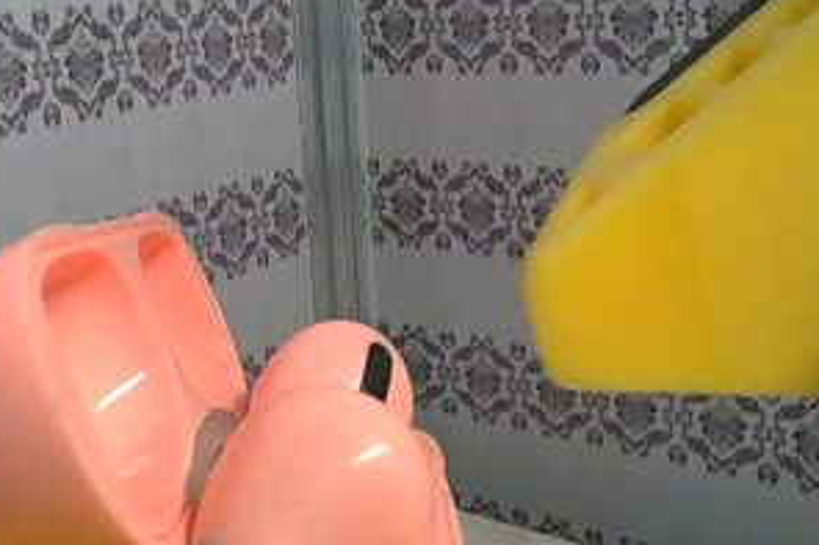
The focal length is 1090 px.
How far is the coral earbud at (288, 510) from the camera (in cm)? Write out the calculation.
Real span ≈ 1.4 cm
Edge pixels: (203, 501), (432, 526)
Apparent span = √((432 − 203)² + (526 − 501)²) = 230 px
Depth = focal length × real span ÷ apparent span = 1090 × 1.4 ÷ 230 = 6.6 cm
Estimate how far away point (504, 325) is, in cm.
80.3
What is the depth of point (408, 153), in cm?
82.3
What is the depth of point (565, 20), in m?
0.721
